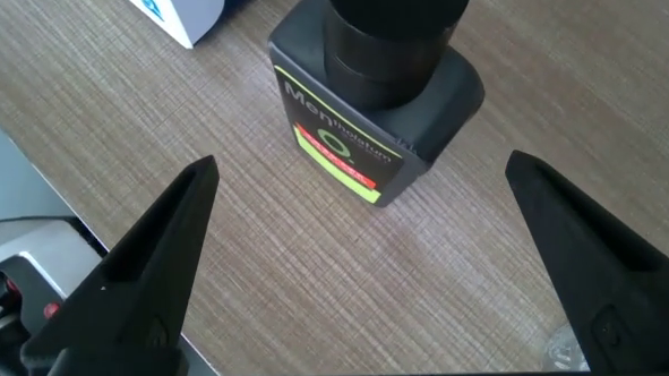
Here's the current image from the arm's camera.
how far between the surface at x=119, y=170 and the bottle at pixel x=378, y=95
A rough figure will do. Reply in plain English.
The vector from the surface at x=119, y=170 to the bottle at pixel x=378, y=95 has a length of 17 centimetres.

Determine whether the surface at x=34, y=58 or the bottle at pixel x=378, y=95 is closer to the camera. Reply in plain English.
Between the surface at x=34, y=58 and the bottle at pixel x=378, y=95, the lens is nearest to the bottle at pixel x=378, y=95.

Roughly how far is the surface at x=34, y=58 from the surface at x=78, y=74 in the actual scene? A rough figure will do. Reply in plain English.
The estimated distance from the surface at x=78, y=74 to the surface at x=34, y=58 is 3 centimetres.

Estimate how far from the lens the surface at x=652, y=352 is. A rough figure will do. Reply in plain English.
The camera depth at the surface at x=652, y=352 is 7 centimetres.

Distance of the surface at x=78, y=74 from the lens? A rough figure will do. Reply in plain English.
Seen from the camera, the surface at x=78, y=74 lies at a depth of 21 centimetres.

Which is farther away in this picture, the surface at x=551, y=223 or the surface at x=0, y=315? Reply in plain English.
Between the surface at x=551, y=223 and the surface at x=0, y=315, the greater distance from the camera belongs to the surface at x=0, y=315.

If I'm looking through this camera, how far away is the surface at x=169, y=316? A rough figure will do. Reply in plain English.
The distance from the camera to the surface at x=169, y=316 is 8 centimetres.

